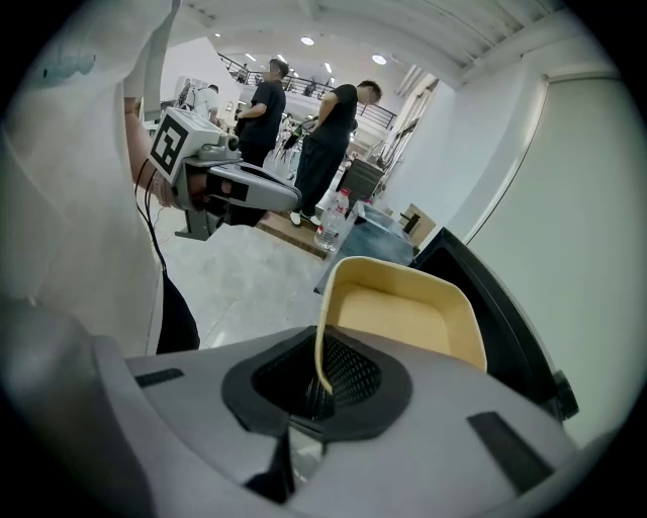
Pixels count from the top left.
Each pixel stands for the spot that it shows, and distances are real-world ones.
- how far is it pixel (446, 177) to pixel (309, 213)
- It comes to 1.42 m.
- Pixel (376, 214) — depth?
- Estimated at 1.27 m.
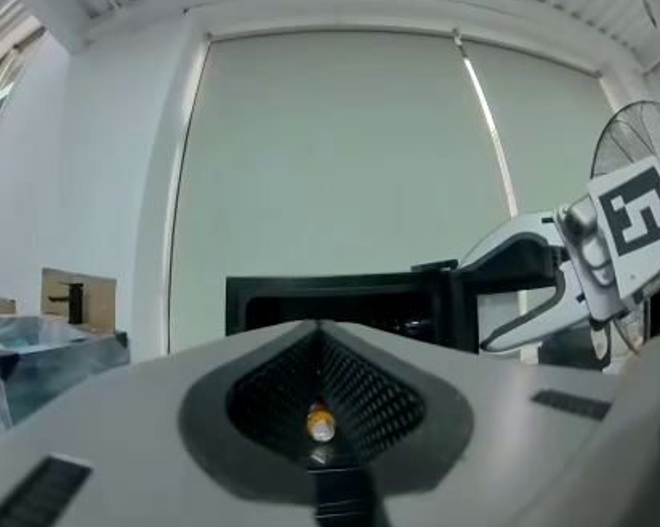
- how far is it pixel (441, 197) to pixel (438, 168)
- It comes to 0.15 m.
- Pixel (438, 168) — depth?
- Estimated at 1.07 m.
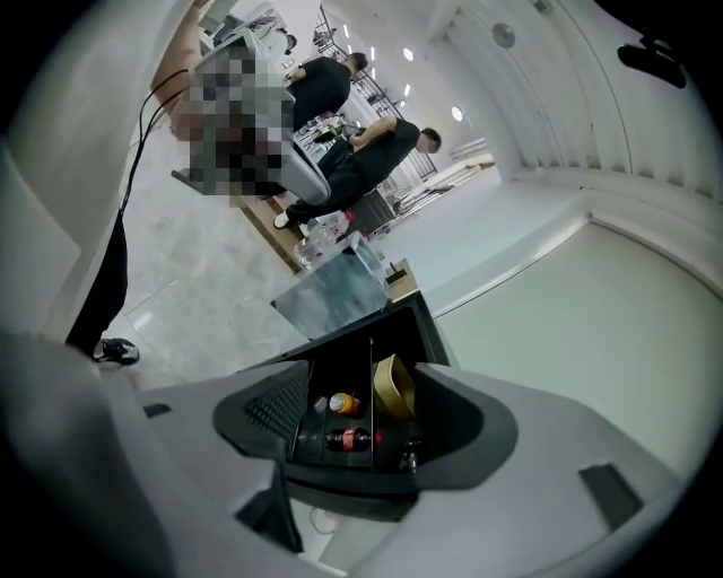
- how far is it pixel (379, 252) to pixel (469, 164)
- It comes to 5.11 m.
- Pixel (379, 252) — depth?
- Estimated at 2.24 m.
